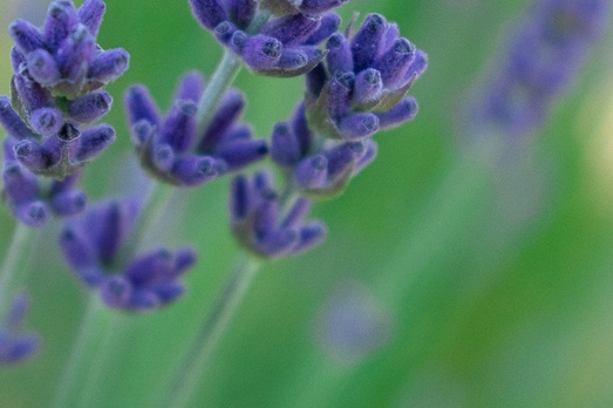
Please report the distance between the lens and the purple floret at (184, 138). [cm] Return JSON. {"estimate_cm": 21.3}
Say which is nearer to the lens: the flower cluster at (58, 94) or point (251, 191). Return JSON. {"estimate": "flower cluster at (58, 94)"}
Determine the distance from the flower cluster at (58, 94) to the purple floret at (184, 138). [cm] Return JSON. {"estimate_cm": 2.3}
